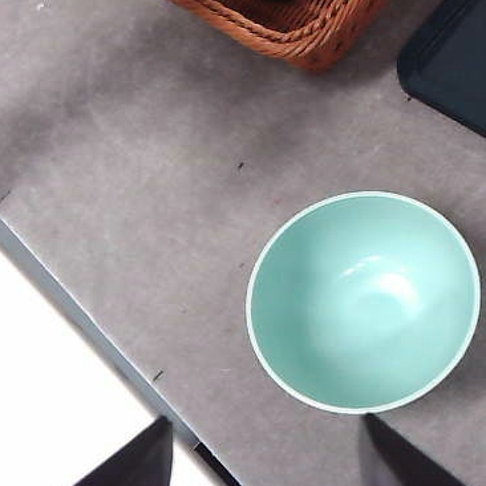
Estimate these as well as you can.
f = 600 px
Does the basket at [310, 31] sit on the left-hand side of the gripper in this picture? Answer yes or no.
Answer:
No.
Determine the axial distance between the fingertips and the bowl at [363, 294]. Roughly is fine.
Answer:
Approximately 9 in.
how far do the fingers have to go forward to get to the basket
Roughly is fine.
Answer:
Approximately 12 in.
does the tool need to go right to center on the bowl
Answer yes or no.
Answer:
Yes.
